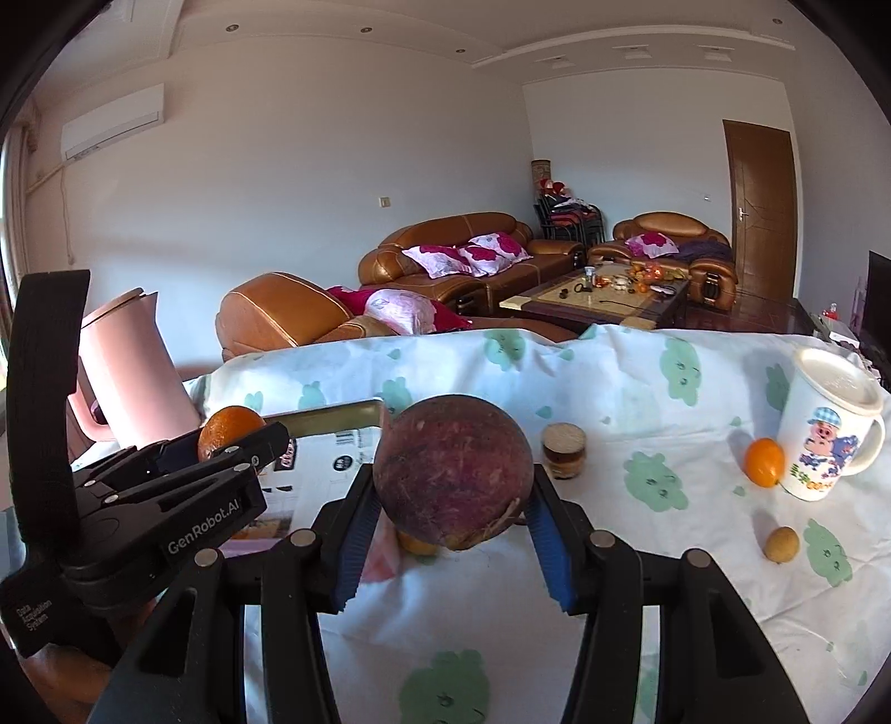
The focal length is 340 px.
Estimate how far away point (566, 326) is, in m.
1.482
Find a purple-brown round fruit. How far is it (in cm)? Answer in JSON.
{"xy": [453, 463], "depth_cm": 8.9}
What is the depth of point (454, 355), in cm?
32.2
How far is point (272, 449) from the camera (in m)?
0.157
